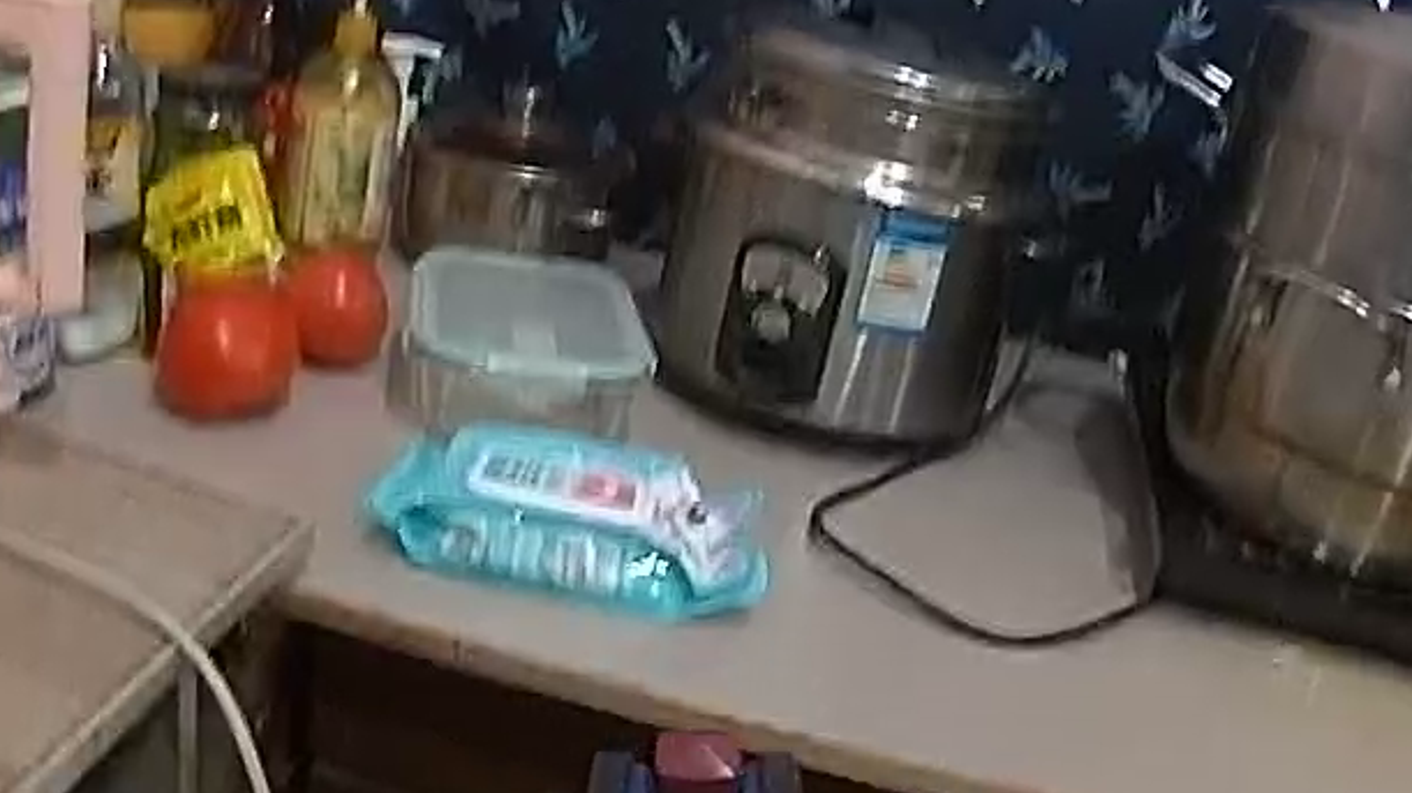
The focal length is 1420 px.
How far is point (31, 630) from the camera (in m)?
0.544
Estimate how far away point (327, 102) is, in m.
1.015
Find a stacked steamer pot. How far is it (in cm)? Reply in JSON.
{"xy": [1410, 287], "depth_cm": 73.5}
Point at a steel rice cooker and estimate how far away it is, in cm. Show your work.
Position in the image: (856, 241)
Edges: (807, 438), (884, 37)
Size in pixels = sqrt((884 - 807)^2 + (438 - 37)^2) = 408 px
Physical size ≈ 26.0 cm
Depth = focal length * physical size / size in pixels = 1420 * 26.0 / 408 = 90.5 cm
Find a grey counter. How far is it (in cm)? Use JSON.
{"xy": [1156, 727], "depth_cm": 69.7}
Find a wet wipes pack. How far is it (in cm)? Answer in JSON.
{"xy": [567, 523], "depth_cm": 70.5}
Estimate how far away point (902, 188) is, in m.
0.863
